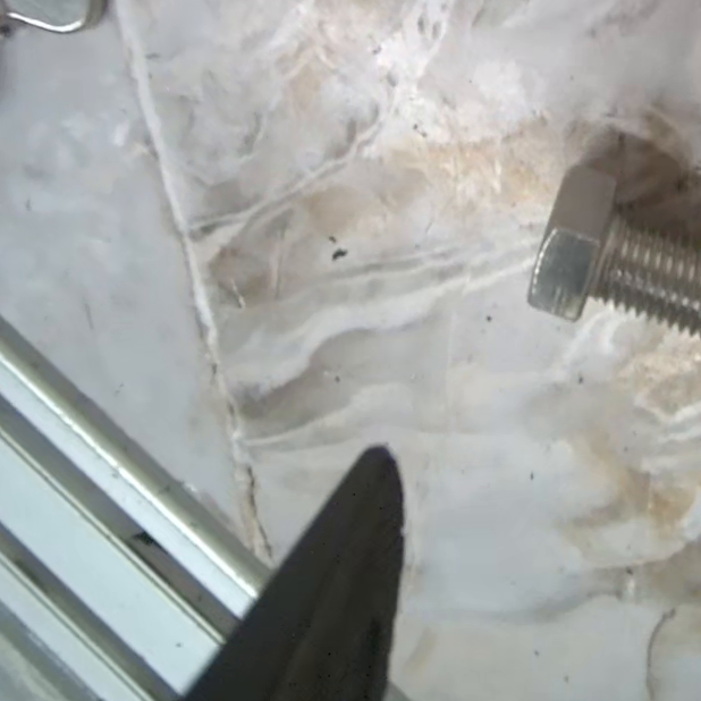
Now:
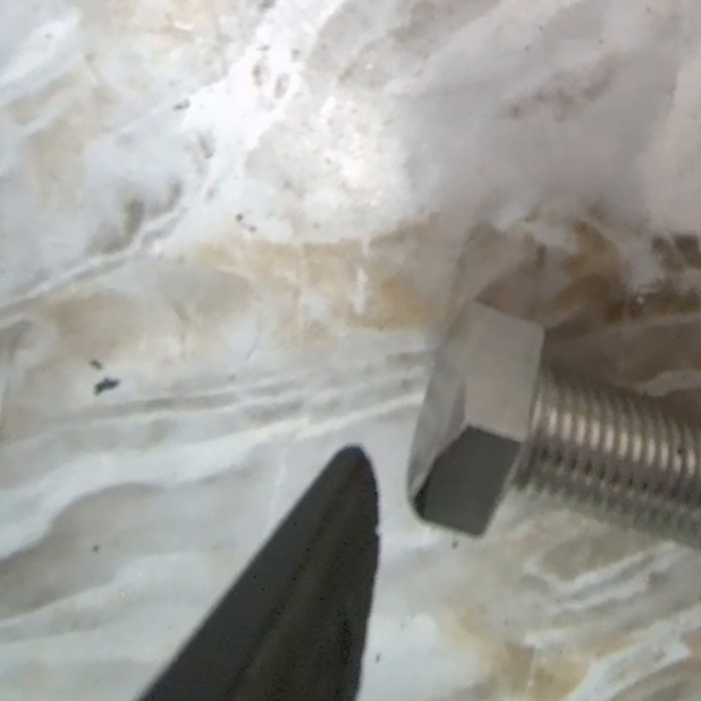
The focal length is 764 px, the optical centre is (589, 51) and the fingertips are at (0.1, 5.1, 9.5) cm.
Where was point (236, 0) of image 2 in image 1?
out of view
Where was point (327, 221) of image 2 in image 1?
[472, 125]
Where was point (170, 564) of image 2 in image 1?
[384, 392]
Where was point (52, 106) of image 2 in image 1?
[301, 59]
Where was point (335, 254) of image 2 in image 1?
[478, 150]
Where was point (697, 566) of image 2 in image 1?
out of view
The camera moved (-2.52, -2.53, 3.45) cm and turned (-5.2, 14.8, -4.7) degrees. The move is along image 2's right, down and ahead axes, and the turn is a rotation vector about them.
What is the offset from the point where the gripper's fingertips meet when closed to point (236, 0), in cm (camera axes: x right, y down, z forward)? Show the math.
Match in image 1: out of view, so can't triangulate
Estimated depth ≈ 10.1 cm
Right of the camera = (x − centre x) × depth / focal length = (236 − 589) × 10.1 / 764 = -4.7 cm
Down from the camera = (y − centre y) × depth / focal length = (0 − 51) × 10.1 / 764 = -0.7 cm
From the fingertips = (right, down, depth) − fingertips = (-4.7, -0.7, 10.1) − (0.1, 5.1, 9.5) = (-4.8, -5.8, 0.6) cm
Is that point where the fingertips would close? no
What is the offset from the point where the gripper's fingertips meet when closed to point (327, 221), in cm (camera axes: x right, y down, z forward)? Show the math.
Match in image 1: (472, 125)
Lens distortion: small
With the camera's turn undone = (472, 125) rotated by (5.2, -14.8, 4.7) degrees = (254, 39)
Shift in y = 39 − 221 = -182 px
Pixels from centre = 39 − 51 = -12 px
Depth = (focal length × move down − pixels from centre × move ahead) / shift = (764 × (-2.53) − (-12) × 3.45) / (-182) = (-1932.92 − (-41.4)) / (-182) = -1891.52 / (-182) = 10.4 cm
Right of the camera = (x − centre x) × depth / focal length = (327 − 589) × 10.4 / 764 = -3.6 cm
Down from the camera = (y − centre y) × depth / focal length = (221 − 51) × 10.4 / 764 = 2.3 cm
From the fingertips = (right, down, depth) − fingertips = (-3.6, 2.3, 10.4) − (0.1, 5.1, 9.5) = (-3.7, -2.8, 0.9) cm
Is that point where the fingertips would close? no
